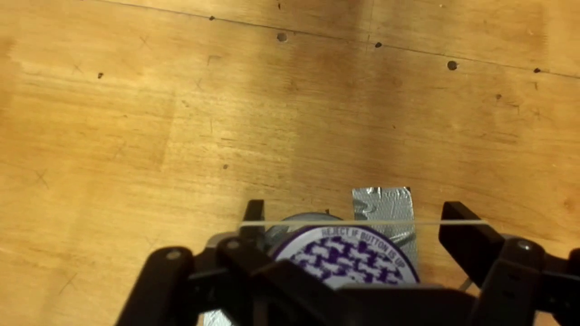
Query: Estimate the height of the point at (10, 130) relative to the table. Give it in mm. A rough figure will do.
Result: around 0 mm
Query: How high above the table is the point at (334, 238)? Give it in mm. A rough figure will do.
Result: around 123 mm
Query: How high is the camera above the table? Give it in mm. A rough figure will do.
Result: around 268 mm
